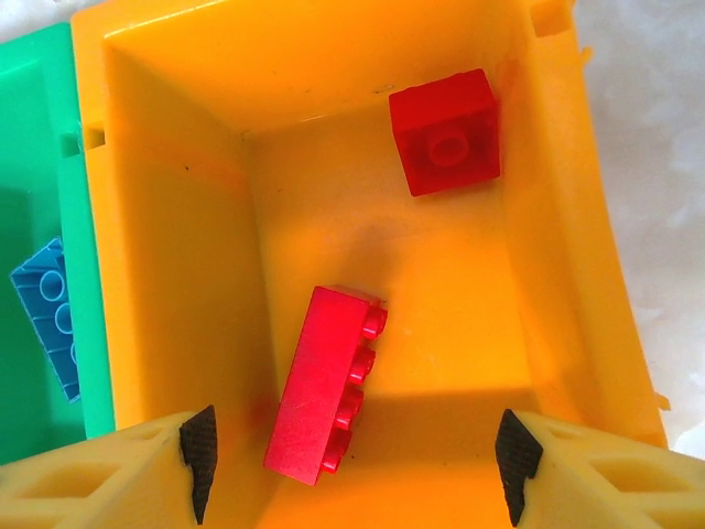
<question>Need to know how long the long red brick is before moving on. Measure in cm.</question>
<answer>6.5 cm.</answer>
<question>Camera-to-long red brick range, in cm?</question>
<answer>Roughly 14.3 cm from the viewpoint.</answer>
